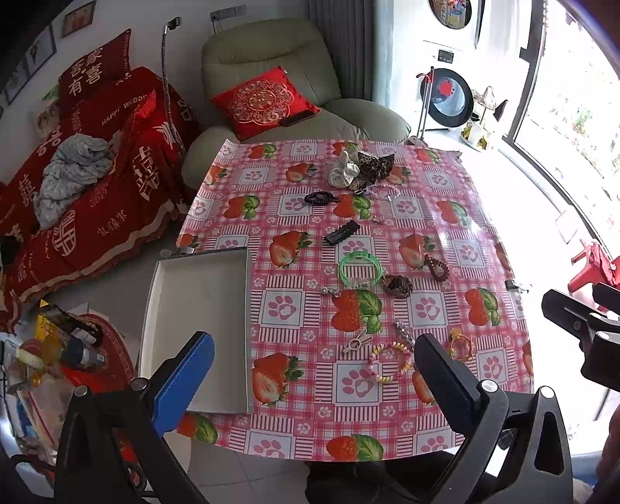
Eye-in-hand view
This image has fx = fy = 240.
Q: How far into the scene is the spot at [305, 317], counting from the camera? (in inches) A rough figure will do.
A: ~15 inches
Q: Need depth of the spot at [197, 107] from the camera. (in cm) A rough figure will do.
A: ~130 centimetres
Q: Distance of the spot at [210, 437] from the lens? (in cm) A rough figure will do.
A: ~28 centimetres
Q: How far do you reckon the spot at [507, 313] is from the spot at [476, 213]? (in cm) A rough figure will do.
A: ~27 centimetres
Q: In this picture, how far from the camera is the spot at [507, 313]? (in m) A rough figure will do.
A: ~0.36 metres
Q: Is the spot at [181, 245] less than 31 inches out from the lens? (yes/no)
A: Yes
